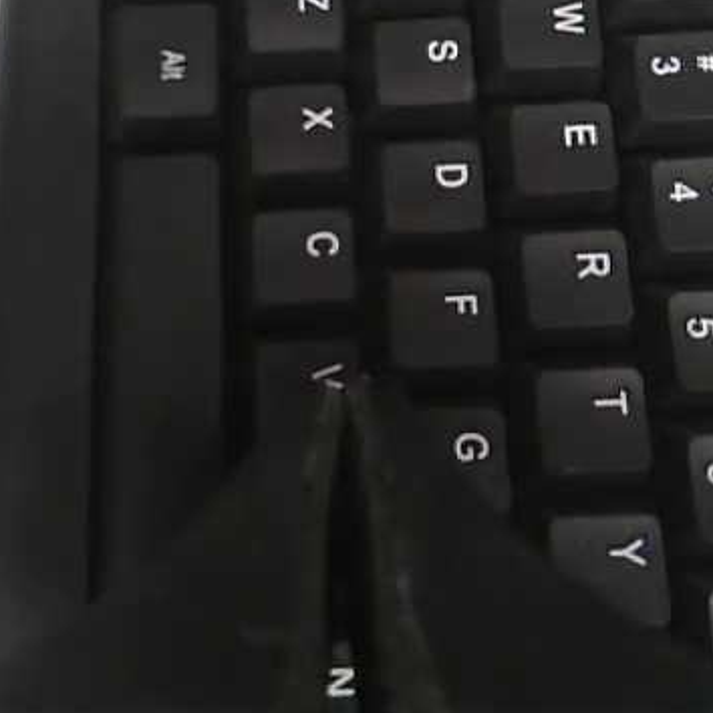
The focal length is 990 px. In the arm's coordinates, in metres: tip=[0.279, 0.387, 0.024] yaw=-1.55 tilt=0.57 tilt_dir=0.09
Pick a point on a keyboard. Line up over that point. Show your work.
Keyboard: at (522, 103)
Where the gripper would land: (344, 499)
Offset right in the image ≈ 0.026 m
Offset up in the image ≈ 0.057 m
Image right, in the arm's axes = (cos(yaw), sin(yaw)) = (cos(-1.55), sin(-1.55)) = (0.021, -1.000)
Image up, in the arm's axes = (-sin(yaw), cos(yaw)) = (1.000, 0.021)
Move = offset right * image right + offset up * image up = 0.026 * (0.021, -1.000) + 0.057 * (1.000, 0.021) = (0.058, -0.025) m
Goal = tip + move = (0.279, 0.387) + (0.058, -0.025) = (0.337, 0.362) m
Length of the move = sqrt(0.058^2 + (-0.025)^2) = 0.063 m
Lined up before the move (within 0.02 m)? 0.063 >= 0.02, so no
